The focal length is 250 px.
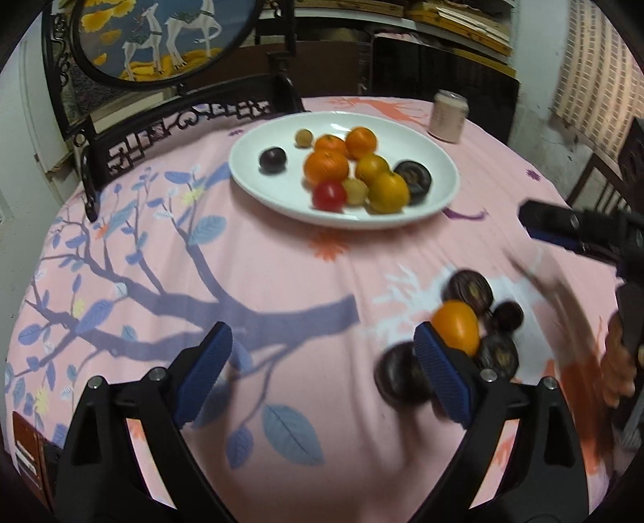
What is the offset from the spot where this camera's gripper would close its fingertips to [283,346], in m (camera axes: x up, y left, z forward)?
(-0.022, 0.024, 0.015)

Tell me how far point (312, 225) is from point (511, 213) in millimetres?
253

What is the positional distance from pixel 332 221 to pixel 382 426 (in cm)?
14.0

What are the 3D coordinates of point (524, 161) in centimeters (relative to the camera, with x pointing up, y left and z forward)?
(18.9, -40.7, 34.6)

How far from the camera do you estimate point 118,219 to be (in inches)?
8.83

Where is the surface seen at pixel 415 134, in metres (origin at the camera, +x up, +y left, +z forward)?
(0.169, -0.131, 0.299)

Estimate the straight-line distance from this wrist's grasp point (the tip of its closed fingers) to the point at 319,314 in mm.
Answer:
31

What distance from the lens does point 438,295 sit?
0.173 meters

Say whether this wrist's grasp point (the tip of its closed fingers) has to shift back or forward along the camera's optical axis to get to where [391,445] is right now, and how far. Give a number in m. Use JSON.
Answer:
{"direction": "back", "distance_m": 0.025}

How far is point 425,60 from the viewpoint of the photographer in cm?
155.2

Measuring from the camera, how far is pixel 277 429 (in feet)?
0.368

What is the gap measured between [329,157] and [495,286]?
0.632 feet

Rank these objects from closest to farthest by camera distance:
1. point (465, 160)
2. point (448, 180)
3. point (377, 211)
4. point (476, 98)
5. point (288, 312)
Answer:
point (288, 312), point (377, 211), point (448, 180), point (465, 160), point (476, 98)

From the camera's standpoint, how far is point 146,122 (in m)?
0.262

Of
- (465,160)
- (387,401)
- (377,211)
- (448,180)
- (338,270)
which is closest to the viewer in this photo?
(387,401)

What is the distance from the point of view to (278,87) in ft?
1.159

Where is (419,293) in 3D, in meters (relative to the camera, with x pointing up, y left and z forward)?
(-0.028, -0.073, 0.174)

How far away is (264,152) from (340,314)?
187mm

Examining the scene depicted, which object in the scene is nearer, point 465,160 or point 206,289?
point 206,289

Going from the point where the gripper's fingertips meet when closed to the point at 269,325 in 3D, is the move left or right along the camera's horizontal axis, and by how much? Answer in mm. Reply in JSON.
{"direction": "left", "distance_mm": 34}

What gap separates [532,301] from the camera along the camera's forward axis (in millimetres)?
164

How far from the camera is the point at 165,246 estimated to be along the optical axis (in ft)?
0.641

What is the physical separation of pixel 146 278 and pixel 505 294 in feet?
1.023

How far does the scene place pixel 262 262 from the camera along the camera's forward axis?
0.187 m

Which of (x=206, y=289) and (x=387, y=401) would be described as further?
(x=206, y=289)

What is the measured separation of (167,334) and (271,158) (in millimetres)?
194

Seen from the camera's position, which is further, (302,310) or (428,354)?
(302,310)
